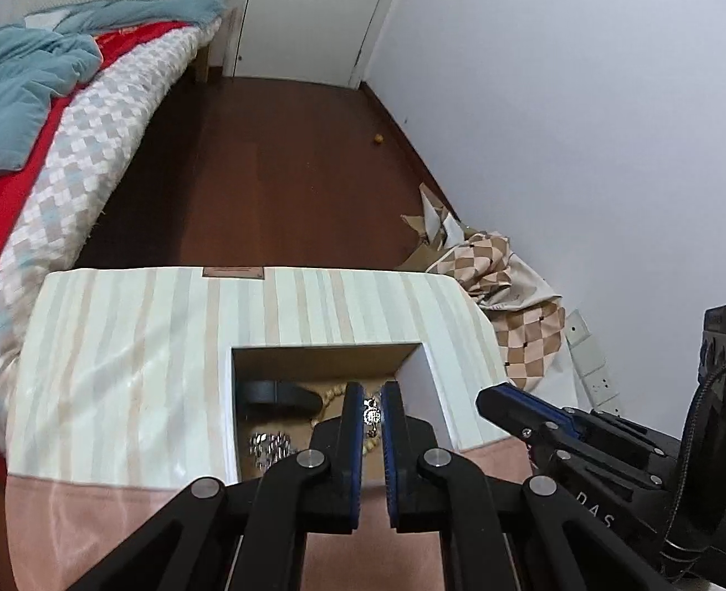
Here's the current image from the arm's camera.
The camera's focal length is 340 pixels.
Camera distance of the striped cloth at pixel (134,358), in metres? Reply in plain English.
0.274 metres.
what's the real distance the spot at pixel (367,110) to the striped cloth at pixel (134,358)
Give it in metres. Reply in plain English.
Best guess: 1.974 metres.
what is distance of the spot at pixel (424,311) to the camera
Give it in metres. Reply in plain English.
It's roughly 0.420 metres from the lens.
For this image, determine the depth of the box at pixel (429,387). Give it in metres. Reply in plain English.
0.292 metres or so.
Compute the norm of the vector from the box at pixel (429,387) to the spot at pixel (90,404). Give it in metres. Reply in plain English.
Somewhere around 0.321 metres.
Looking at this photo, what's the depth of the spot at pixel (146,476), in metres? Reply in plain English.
About 0.217 metres.
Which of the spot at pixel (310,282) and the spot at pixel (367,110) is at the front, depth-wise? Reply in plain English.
It's the spot at pixel (310,282).
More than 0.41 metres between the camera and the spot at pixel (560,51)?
yes
